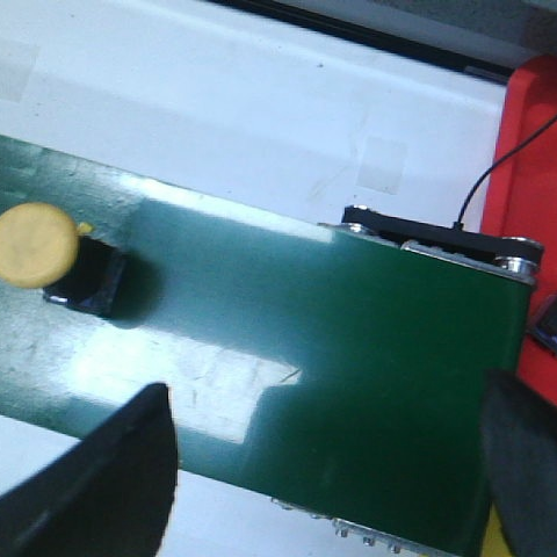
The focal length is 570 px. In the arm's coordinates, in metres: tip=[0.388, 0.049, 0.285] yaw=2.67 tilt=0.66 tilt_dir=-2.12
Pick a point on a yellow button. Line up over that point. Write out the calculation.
Yellow button: at (33, 238)
Spot straight below the gripper: (316, 434)
Error right in the image ≈ -0.114 m
Error up in the image ≈ 0.076 m
Image right, in the arm's axes = (cos(yaw), sin(yaw)) = (cos(2.67), sin(2.67)) = (-0.891, 0.454)
Image up, in the arm's axes = (-sin(yaw), cos(yaw)) = (-0.454, -0.891)
Move = error right × image right + error up × image up = -0.114 × (-0.891, 0.454) + 0.076 × (-0.454, -0.891) = (0.067, -0.119) m
New position = tip + move = (0.388, 0.049) + (0.067, -0.119) = (0.455, -0.070) m
Length of the move = √(0.067² + (-0.119)²) = 0.137 m
Lined up already (within 0.02 m)? 0.137 ≥ 0.02, so no
